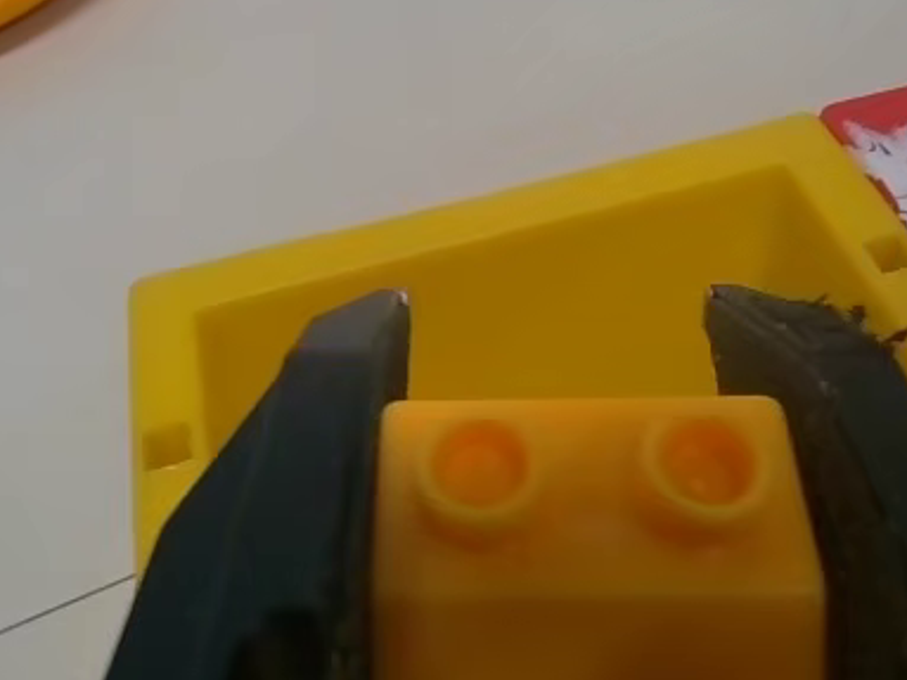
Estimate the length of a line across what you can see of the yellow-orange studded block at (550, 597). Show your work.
Real size ≈ 3.2 cm
Opposite edges: (377, 597), (825, 597)
Apparent size = 825 - 377 = 448 px
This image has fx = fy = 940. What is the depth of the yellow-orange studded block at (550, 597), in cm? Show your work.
Depth = focal length × real size / apparent size = 940 × 3.2 / 448 = 6.7 cm
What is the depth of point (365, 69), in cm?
31.4
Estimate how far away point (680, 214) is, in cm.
15.8
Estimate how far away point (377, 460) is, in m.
0.073
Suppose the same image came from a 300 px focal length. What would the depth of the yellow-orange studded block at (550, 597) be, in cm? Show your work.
Depth = focal length × real size / apparent size = 300 × 3.2 / 448 = 2.1 cm
